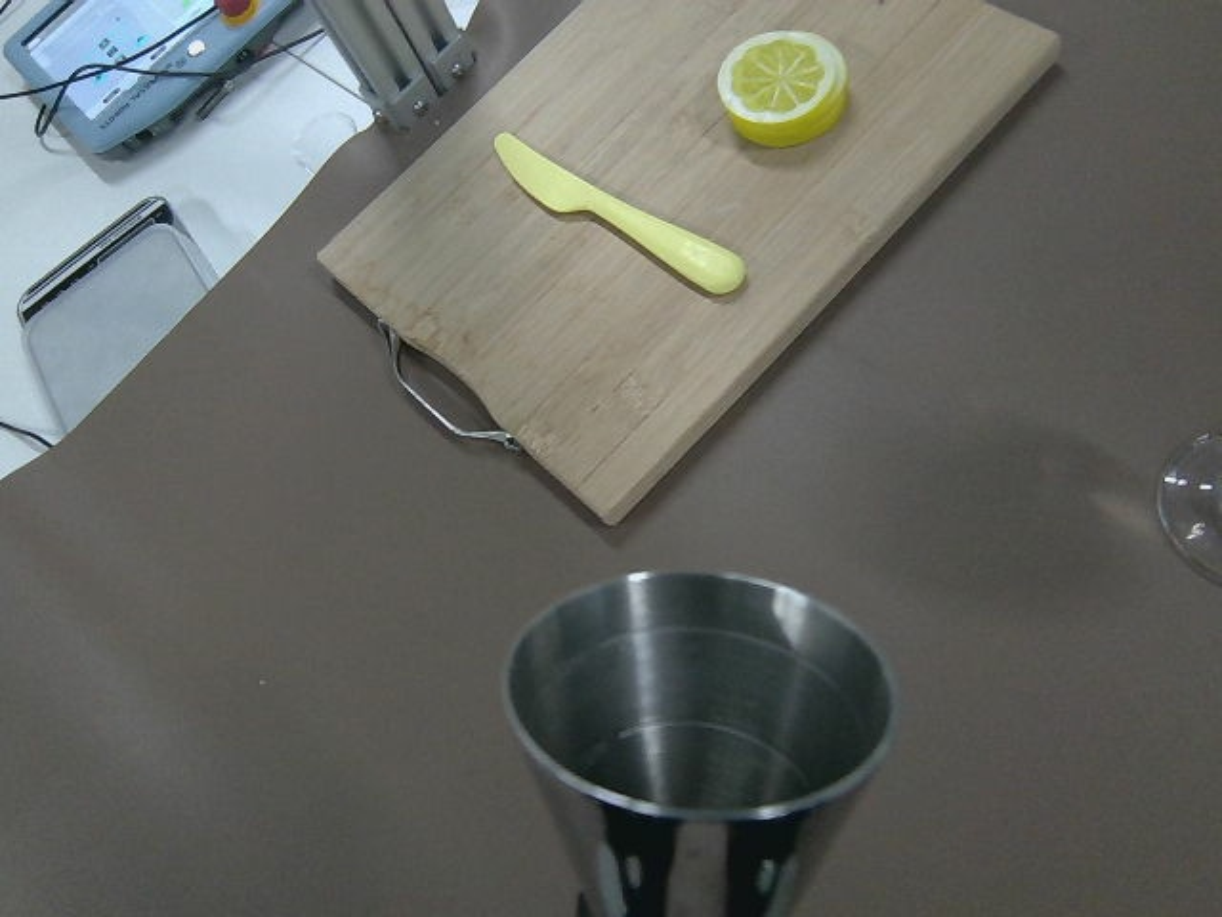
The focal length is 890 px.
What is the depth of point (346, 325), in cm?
49.4
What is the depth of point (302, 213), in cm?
53.2
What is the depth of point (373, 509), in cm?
44.7
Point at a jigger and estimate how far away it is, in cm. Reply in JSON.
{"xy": [701, 717], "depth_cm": 18.8}
